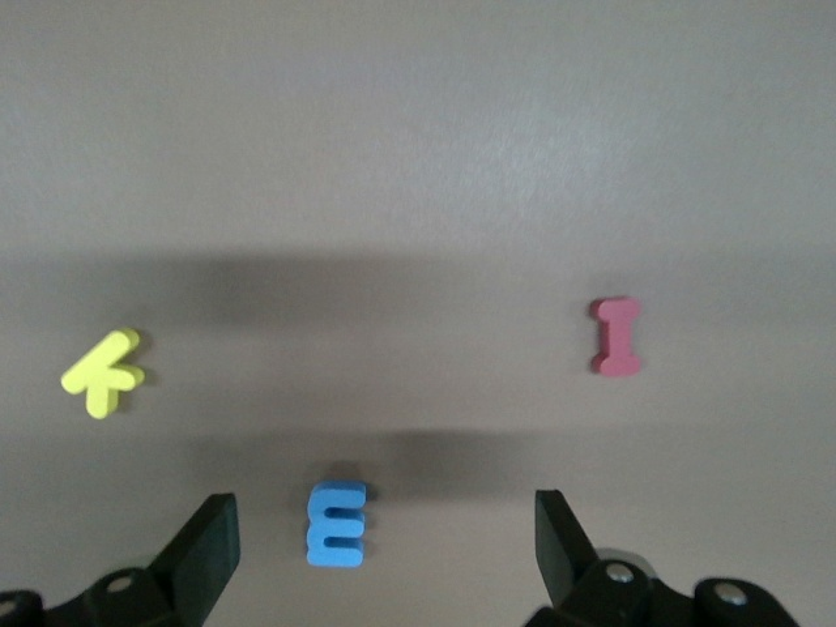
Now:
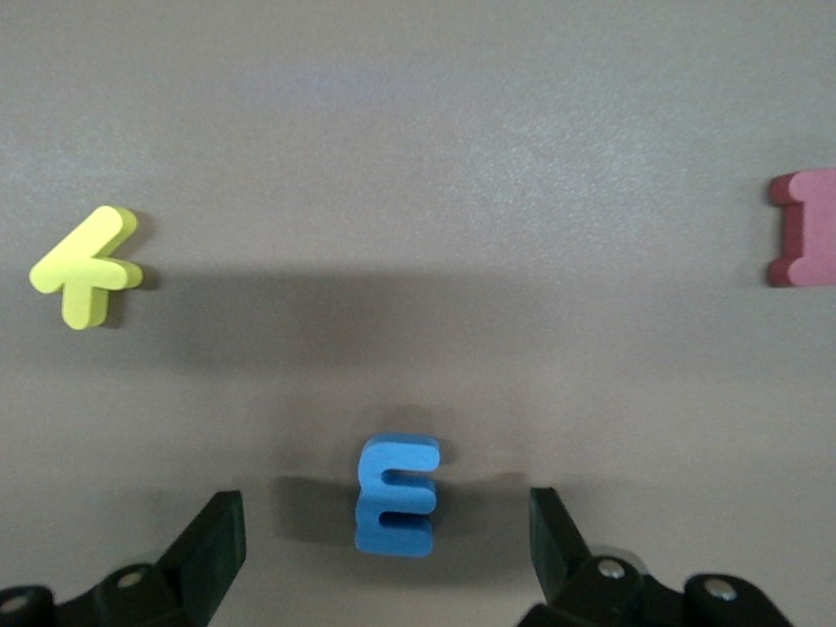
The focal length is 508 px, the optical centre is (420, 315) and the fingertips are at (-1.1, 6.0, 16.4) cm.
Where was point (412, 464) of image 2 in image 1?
[346, 503]
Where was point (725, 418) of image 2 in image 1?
[568, 463]
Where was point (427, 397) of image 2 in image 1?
[356, 455]
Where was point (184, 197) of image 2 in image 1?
[175, 319]
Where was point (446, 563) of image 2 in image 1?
[374, 570]
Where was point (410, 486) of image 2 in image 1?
[346, 519]
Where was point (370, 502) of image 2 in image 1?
[317, 530]
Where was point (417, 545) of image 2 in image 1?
[352, 559]
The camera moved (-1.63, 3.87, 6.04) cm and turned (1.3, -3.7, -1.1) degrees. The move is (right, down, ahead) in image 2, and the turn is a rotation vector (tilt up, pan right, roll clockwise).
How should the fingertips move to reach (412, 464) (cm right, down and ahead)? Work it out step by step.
In image 1: (346, 503)
Lens distortion: small
With the camera's turn undone = (346, 503) rotated by (-1.3, 3.7, 1.1) degrees = (375, 514)
Shift in y = 514 - 464 = 50 px
Pixels from centre = 514 - 315 = 199 px
Depth = (focal length × move down - pixels from centre × move ahead) / shift = (508 × 3.87 - 199 × 6.04) / 50 = (1965.96 - 1201.96) / 50 = 764 / 50 = 15.3 cm
Right of the camera = (x - centre x) × depth / focal length = (412 - 420) × 15.3 / 508 = -0.2 cm
Down from the camera = (y - centre y) × depth / focal length = (464 - 315) × 15.3 / 508 = 4.5 cm
From the fingertips = (right, down, depth) - fingertips = (-0.2, 4.5, 15.3) - (-1.1, 6.0, 16.4) = (0.9, -1.5, -1.1) cm
Would closing now pinch that exact spot? maybe
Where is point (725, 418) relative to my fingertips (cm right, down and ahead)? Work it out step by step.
In image 1: (568, 463)
Lens distortion: small
With the camera's turn undone = (568, 463) rotated by (-1.3, 3.7, 1.1) degrees = (602, 482)
Shift in x = 602 - 725 = -123 px
Pixels from centre = 602 - 420 = 182 px
Depth = (focal length × move right - pixels from centre × move ahead) / shift = (508 × (-1.63) - 182 × 6.04) / (-123) = (-828.04 - 1099.28) / (-123) = -1927.32 / (-123) = 15.7 cm
Right of the camera = (x - centre x) × depth / focal length = (725 - 420) × 15.7 / 508 = 9.4 cm
Down from the camera = (y - centre y) × depth / focal length = (418 - 315) × 15.7 / 508 = 3.2 cm
From the fingertips = (right, down, depth) - fingertips = (9.4, 3.2, 15.7) - (-1.1, 6.0, 16.4) = (10.5, -2.8, -0.7) cm
Would closing now pinch that exact spot? no
